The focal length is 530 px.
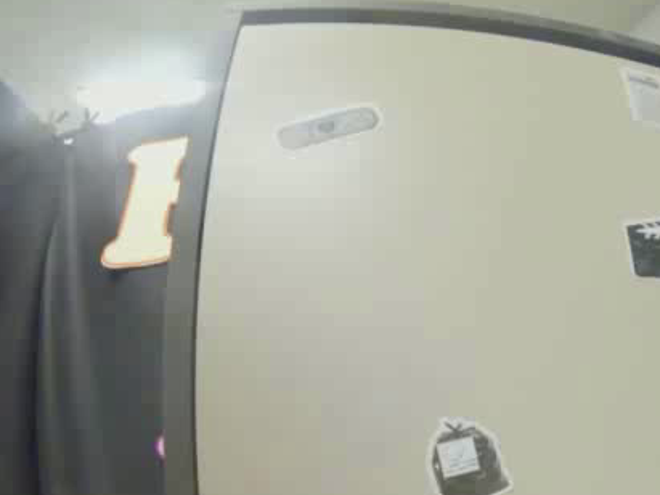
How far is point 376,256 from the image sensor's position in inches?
10.57

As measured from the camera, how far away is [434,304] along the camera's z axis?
257 mm

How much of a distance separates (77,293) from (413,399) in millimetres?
907

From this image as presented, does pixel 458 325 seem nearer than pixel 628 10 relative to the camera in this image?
Yes

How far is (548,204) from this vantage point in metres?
0.28

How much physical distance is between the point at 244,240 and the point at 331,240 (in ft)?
0.15

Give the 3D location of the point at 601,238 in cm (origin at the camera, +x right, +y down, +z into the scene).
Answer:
(15.2, -1.2, 27.3)

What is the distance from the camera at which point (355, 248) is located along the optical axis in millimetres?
271

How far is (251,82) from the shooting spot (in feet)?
1.06

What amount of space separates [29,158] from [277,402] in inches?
40.68

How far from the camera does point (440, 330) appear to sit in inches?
9.92

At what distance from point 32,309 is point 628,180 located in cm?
101.8

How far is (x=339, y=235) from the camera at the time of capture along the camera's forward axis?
0.898ft

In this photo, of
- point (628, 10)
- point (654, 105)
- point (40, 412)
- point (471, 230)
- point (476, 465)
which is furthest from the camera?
point (628, 10)

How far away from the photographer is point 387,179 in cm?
28.8

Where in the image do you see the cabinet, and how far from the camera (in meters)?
(480, 415), 0.234 meters

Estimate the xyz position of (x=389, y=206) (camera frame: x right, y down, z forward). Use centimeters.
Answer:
(3.1, -2.6, 28.1)

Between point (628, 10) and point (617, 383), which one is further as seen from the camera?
point (628, 10)
